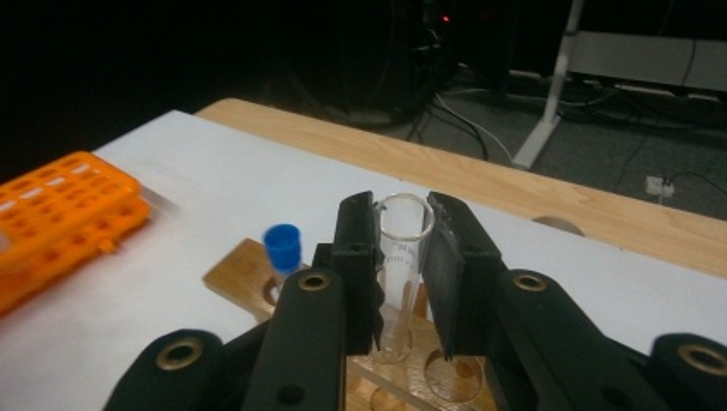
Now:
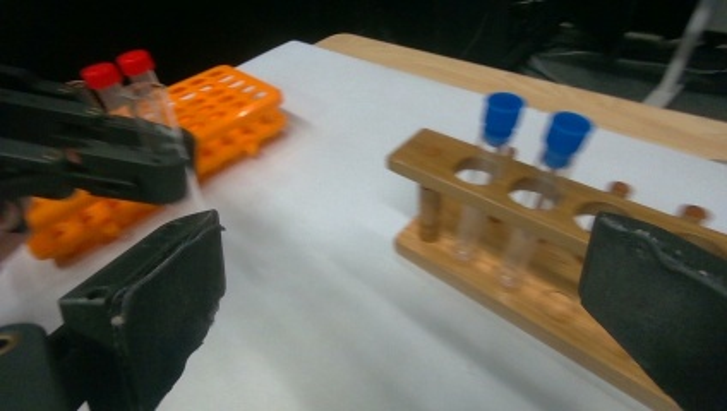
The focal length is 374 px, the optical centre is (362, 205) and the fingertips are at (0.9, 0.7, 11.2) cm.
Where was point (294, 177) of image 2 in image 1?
[149, 274]
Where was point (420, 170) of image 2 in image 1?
[228, 294]
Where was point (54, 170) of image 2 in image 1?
out of view
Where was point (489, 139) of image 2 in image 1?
[279, 270]
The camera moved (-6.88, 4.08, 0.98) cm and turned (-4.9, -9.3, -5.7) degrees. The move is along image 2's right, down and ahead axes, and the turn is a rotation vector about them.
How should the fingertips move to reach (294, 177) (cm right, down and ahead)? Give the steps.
Match in image 1: (149, 274)
Lens distortion: small
Corrected for the turn = (149, 274) rotated by (4.9, 9.3, 5.7) degrees = (221, 221)
Disparity in x = 221 − 294 = -73 px
Pixels from centre = 221 − 362 = -141 px
Depth = (focal length × move right − pixels from centre × move ahead) / disparity = (374 × (-6.88) − (-141) × 0.98) / (-73) = (-2573.12 − (-138.18)) / (-73) = -2434.94 / (-73) = 33.4 cm
Right of the camera = (x − centre x) × depth / focal length = (294 − 362) × 33.4 / 374 = -6.1 cm
Down from the camera = (y − centre y) × depth / focal length = (177 − 205) × 33.4 / 374 = -2.5 cm
Offset = (right, down, depth) − fingertips = (-6.1, -2.5, 33.4) − (0.9, 0.7, 11.2) = (-7.0, -3.2, 22.2) cm
Between the fingers? no
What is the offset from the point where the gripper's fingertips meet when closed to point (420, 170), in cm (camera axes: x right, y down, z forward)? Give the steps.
Match in image 1: (228, 294)
Lens distortion: small
Corrected for the turn = (228, 294) rotated by (4.9, 9.3, 5.7) degrees = (289, 248)
Disparity in x = 289 − 420 = -131 px
Pixels from centre = 289 − 362 = -73 px
Depth = (focal length × move right − pixels from centre × move ahead) / disparity = (374 × (-6.88) − (-73) × 0.98) / (-131) = (-2573.12 − (-71.54)) / (-131) = -2501.58 / (-131) = 19.1 cm
Right of the camera = (x − centre x) × depth / focal length = (420 − 362) × 19.1 / 374 = 3.0 cm
Down from the camera = (y − centre y) × depth / focal length = (170 − 205) × 19.1 / 374 = -1.8 cm
Offset = (right, down, depth) − fingertips = (3.0, -1.8, 19.1) − (0.9, 0.7, 11.2) = (2.1, -2.5, 7.9) cm
Between the fingers? no
